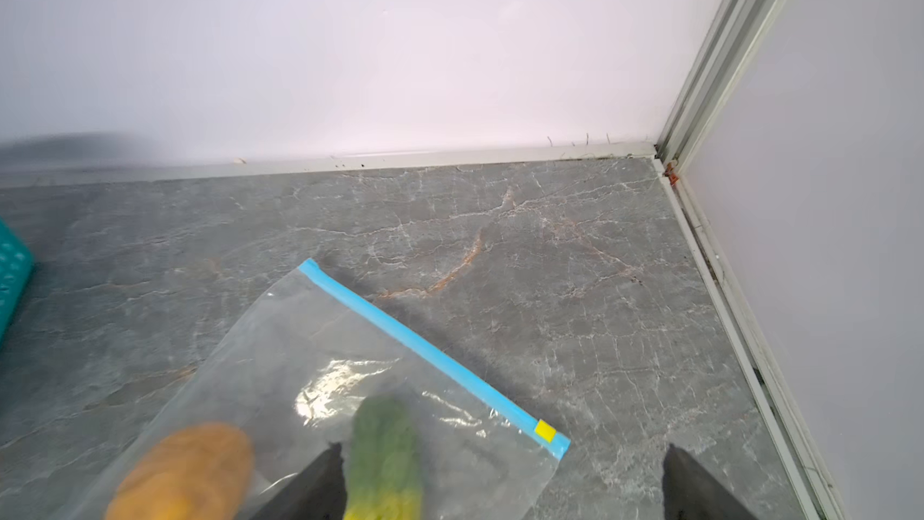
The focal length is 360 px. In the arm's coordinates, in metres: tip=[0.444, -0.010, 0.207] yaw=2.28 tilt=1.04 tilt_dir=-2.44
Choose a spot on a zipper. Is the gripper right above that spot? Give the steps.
Zipper: pixel (428, 352)
Where the gripper would land: (494, 499)
Gap right in the picture ≈ -0.055 m
Gap up in the picture ≈ 0.099 m
Picture right, in the arm's axes = (cos(yaw), sin(yaw)) = (cos(2.28), sin(2.28)) = (-0.651, 0.759)
Picture up, in the arm's axes = (-sin(yaw), cos(yaw)) = (-0.759, -0.651)
Move = gap right * picture right + gap up * picture up = -0.055 * (-0.651, 0.759) + 0.099 * (-0.759, -0.651) = (-0.039, -0.106) m
New position = tip + move = (0.444, -0.010) + (-0.039, -0.106) = (0.405, -0.116) m
Length of the move = sqrt((-0.039)^2 + (-0.106)^2) = 0.113 m
Lined up (within 0.02 m)? 0.113 >= 0.02, so no
